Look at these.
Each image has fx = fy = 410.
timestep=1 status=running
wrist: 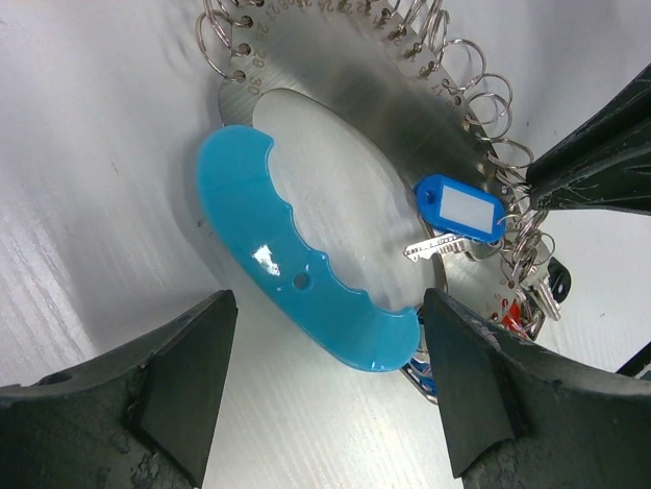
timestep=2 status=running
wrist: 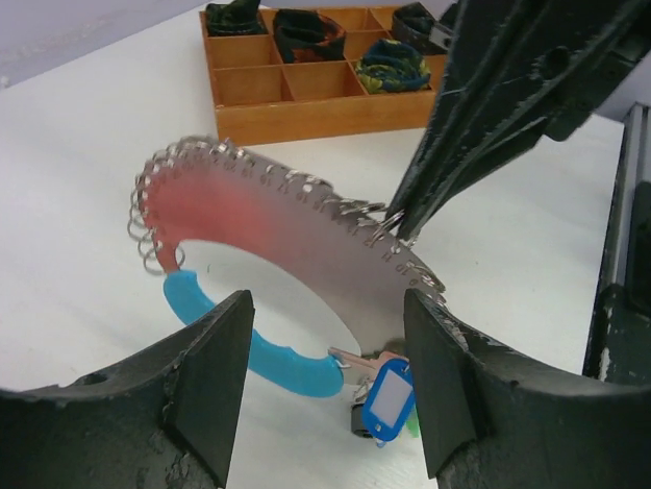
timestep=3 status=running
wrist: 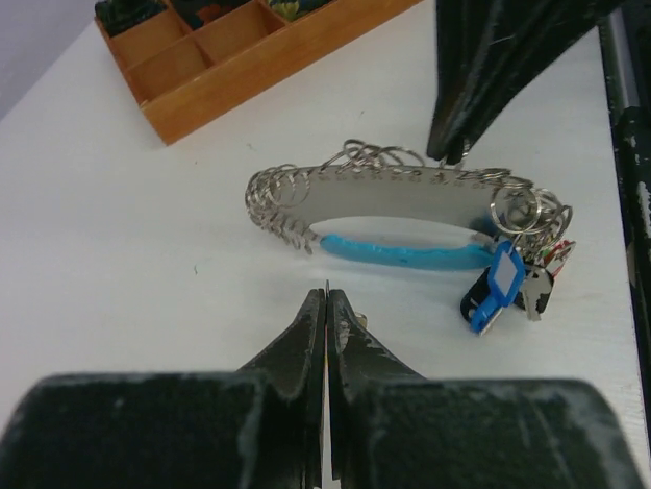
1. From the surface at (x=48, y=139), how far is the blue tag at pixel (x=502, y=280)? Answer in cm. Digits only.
53.0
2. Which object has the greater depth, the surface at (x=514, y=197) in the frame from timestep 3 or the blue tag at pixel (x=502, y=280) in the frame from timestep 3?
blue tag at pixel (x=502, y=280) in the frame from timestep 3
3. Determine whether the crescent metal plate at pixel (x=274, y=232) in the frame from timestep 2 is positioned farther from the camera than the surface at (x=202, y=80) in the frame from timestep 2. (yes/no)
No.
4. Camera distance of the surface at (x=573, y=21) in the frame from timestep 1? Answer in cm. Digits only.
20.8
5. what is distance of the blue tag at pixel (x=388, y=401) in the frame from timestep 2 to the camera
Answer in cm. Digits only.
19.6
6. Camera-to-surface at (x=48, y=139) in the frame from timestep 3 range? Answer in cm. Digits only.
49.0
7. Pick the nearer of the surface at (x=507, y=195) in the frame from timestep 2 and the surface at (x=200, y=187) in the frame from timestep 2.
surface at (x=200, y=187) in the frame from timestep 2
